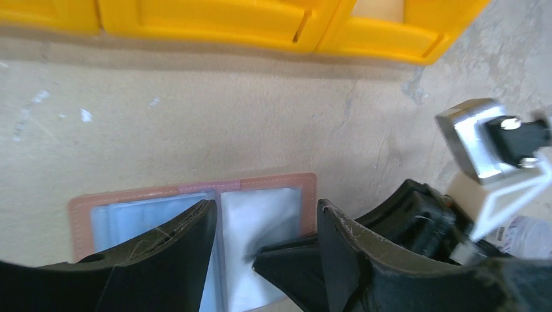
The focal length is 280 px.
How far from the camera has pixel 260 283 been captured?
0.211 meters

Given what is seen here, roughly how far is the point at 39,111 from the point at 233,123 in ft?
0.353

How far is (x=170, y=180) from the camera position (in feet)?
0.593

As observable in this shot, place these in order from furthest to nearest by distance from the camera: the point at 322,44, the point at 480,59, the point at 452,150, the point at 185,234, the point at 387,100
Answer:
the point at 480,59, the point at 387,100, the point at 322,44, the point at 452,150, the point at 185,234

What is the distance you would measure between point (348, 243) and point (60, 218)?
0.531 ft

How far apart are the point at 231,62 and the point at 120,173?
3.98 inches

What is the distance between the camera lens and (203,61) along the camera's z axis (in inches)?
7.22

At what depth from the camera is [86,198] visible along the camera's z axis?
6.35 inches

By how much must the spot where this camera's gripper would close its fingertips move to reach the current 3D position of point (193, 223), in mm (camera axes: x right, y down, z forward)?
(-26, 0, -42)

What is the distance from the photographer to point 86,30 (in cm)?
13.1

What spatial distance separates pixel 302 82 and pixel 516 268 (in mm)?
199

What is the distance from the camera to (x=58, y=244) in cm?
15.7

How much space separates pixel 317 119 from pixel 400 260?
0.550ft

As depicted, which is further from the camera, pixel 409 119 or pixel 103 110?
pixel 409 119

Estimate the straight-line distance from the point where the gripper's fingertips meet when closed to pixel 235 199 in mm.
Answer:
58

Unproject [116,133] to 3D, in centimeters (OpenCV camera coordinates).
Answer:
(-9.7, -1.5, 16.5)

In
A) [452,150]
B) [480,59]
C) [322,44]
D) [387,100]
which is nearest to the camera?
[452,150]

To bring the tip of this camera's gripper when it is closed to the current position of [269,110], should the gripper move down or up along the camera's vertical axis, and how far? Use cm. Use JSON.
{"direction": "up", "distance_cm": 6.1}

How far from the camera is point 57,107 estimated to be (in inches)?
5.97

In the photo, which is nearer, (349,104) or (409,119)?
(349,104)

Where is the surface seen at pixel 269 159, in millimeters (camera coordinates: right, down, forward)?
(-8, 1, 210)

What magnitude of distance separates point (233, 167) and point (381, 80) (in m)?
0.156

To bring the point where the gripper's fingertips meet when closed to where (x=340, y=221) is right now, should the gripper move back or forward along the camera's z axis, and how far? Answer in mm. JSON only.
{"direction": "back", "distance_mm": 42}

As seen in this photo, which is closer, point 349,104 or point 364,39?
point 364,39

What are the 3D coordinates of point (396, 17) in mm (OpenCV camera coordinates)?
(103, -125, 245)

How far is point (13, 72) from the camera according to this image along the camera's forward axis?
0.468 ft

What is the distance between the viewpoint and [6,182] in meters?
0.145
